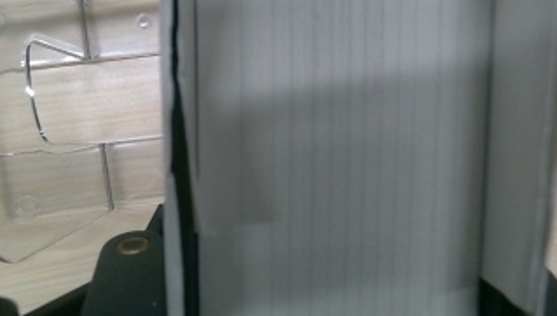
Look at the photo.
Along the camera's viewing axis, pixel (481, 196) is 6.5 centimetres out.
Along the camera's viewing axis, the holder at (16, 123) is 24.0 centimetres out.
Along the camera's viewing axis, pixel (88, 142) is 24.5 centimetres out.
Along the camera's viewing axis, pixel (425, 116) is 6.2 centimetres out.
